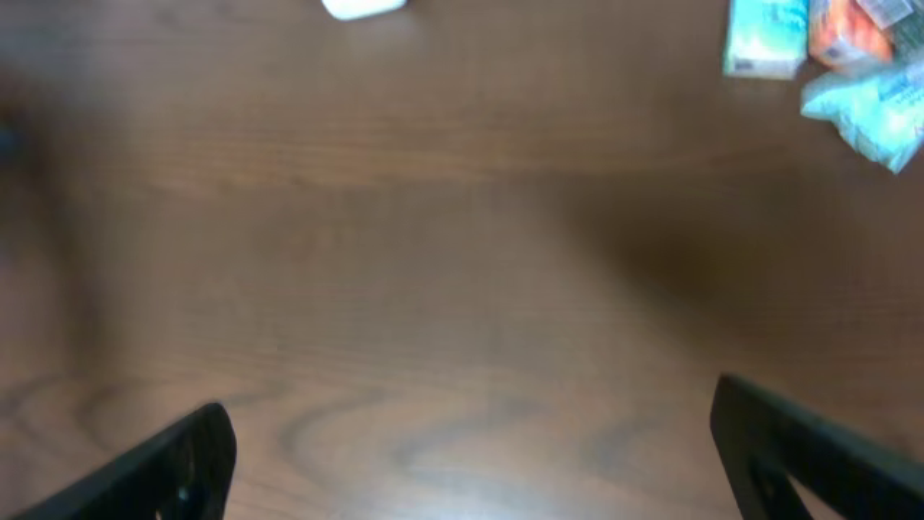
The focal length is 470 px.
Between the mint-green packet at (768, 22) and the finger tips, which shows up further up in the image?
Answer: the mint-green packet at (768, 22)
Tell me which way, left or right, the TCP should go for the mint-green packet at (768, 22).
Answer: right
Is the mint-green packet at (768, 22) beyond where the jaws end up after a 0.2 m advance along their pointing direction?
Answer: yes
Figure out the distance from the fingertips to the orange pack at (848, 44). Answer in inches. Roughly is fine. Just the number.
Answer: 16
